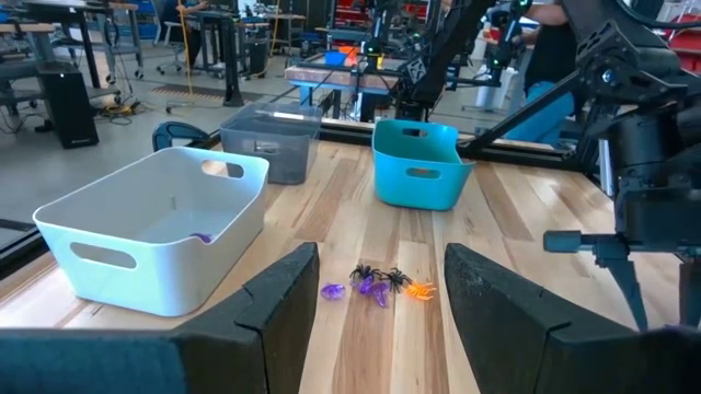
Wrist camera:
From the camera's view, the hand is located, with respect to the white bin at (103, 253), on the right.
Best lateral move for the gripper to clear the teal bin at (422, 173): left.
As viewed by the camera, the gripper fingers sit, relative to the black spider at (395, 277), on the left.
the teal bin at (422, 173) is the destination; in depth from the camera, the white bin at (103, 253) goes farther
